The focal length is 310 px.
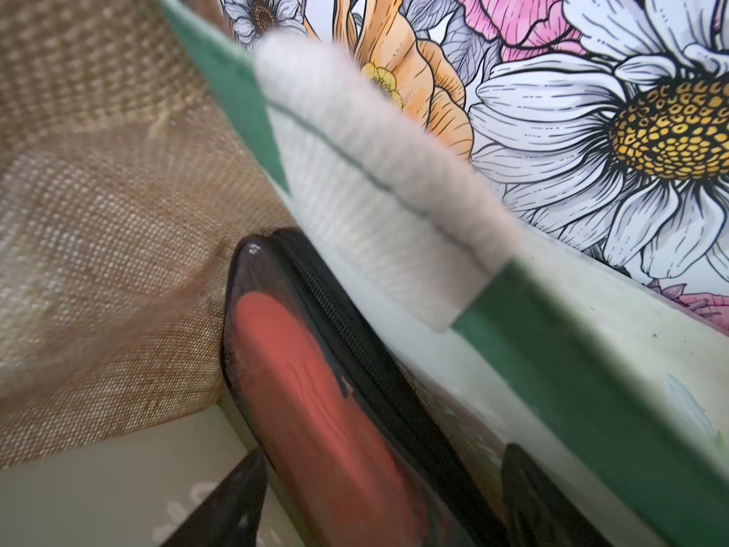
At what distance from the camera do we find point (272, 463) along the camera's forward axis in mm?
205

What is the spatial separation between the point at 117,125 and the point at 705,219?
39.9 cm

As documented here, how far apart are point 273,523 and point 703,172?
402mm

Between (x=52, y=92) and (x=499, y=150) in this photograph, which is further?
(x=499, y=150)

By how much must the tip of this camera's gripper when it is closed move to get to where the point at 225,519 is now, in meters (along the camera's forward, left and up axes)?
(-0.024, 0.037, 0.002)

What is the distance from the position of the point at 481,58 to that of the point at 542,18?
0.170 ft

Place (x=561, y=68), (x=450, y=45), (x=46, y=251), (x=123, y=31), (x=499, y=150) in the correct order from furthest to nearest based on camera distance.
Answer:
(x=499, y=150)
(x=450, y=45)
(x=561, y=68)
(x=46, y=251)
(x=123, y=31)

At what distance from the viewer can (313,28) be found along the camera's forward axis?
0.358 m

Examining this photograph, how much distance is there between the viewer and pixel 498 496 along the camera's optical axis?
107 mm

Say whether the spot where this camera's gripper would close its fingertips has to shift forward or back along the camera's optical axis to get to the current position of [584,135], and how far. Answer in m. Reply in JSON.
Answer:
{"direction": "forward", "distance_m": 0.169}

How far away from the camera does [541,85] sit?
0.842 feet

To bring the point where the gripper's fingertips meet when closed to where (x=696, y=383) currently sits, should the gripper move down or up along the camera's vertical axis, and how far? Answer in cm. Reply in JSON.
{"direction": "down", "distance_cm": 4.6}

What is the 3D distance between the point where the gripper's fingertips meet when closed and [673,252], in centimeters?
36.4

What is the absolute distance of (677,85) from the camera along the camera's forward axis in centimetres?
20.9

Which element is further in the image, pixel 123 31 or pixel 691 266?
pixel 691 266

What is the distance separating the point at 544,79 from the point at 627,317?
235 millimetres

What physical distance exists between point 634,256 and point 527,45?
229mm

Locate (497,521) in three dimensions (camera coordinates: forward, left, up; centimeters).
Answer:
(10.9, -5.0, -8.7)

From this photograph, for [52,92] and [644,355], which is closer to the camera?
[52,92]

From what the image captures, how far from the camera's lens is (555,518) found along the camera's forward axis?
6.3 centimetres

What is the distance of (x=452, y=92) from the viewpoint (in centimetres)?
30.8

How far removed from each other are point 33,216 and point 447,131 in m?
0.334

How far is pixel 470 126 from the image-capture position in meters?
0.320

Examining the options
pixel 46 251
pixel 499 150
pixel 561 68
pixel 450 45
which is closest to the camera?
pixel 46 251

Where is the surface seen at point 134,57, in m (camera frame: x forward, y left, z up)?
(0.070, 0.049, 0.043)

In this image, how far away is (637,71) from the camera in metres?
0.216

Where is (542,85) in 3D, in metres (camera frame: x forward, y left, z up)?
(0.257, -0.152, 0.148)
